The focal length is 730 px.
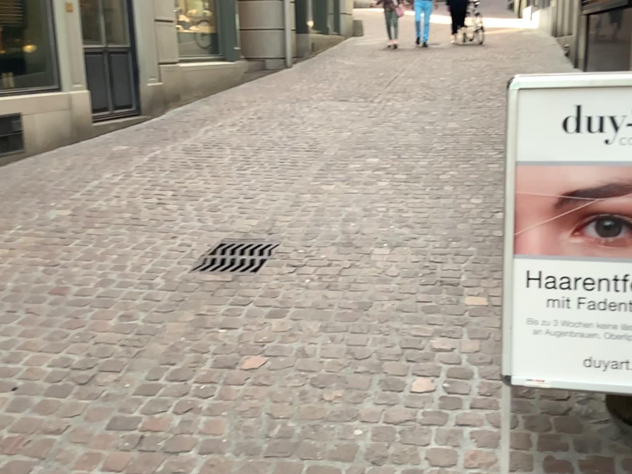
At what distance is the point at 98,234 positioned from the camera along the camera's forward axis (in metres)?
4.55

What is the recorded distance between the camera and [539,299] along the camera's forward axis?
2.06 meters

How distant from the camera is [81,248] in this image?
14.2 feet

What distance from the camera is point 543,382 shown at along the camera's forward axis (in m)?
2.06

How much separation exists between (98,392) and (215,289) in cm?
98

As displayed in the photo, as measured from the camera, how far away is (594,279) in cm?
201

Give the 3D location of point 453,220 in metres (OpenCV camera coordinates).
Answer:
(0.84, -0.10, 4.43)

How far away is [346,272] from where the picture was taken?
3.76 metres

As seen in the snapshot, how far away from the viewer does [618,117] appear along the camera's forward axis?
199 cm

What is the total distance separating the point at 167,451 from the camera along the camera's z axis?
7.90 ft

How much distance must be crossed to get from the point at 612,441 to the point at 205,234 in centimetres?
281

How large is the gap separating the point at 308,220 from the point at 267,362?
1807 mm

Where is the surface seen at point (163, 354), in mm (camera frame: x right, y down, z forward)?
(-616, 478, 3024)

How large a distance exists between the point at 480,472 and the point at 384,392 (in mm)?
543

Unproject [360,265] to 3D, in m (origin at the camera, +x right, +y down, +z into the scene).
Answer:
(0.23, 0.15, 3.84)

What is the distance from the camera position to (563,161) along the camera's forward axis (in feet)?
6.66
